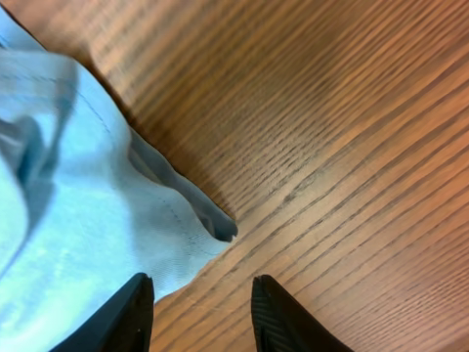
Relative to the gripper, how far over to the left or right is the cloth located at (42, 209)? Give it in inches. left 3.1
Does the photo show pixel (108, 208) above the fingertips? yes
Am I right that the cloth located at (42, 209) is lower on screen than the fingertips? no
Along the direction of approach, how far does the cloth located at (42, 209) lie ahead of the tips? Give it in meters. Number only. 0.063
